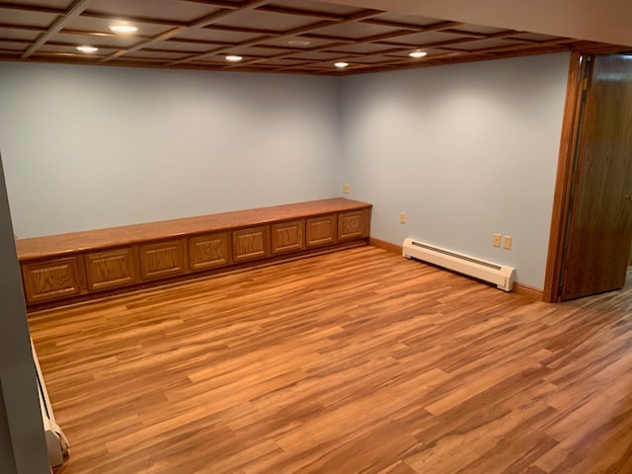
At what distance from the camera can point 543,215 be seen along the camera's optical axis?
13.3 feet

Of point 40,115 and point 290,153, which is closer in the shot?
point 40,115

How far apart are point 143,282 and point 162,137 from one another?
1505 millimetres

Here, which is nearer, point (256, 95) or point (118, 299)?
point (118, 299)

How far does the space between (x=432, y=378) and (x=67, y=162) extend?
12.2 feet

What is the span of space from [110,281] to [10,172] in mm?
1295

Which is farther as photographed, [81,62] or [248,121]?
[248,121]

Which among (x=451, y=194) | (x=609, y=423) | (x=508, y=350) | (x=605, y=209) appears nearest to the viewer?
(x=609, y=423)

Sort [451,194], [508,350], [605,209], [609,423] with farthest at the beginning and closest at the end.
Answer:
[451,194], [605,209], [508,350], [609,423]

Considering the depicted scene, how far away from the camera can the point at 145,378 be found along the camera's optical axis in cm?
300

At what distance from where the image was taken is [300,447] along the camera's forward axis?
2.36 meters

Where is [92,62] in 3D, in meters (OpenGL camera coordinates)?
(-2.05, 1.60, -4.25)

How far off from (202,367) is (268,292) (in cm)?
142

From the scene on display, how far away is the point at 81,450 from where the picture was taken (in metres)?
2.35

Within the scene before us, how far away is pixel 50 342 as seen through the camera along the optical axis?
3.49 metres

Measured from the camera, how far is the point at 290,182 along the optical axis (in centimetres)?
579

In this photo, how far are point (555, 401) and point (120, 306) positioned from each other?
3.49 meters

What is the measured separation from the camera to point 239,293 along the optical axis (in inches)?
175

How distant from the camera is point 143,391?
286 centimetres

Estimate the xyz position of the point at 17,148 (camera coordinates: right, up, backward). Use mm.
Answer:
(-2653, 785, -4117)

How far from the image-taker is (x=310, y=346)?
3.40m

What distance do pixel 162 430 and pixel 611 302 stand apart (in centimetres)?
383

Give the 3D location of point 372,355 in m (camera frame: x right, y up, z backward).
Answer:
(0.40, -0.83, -3.25)
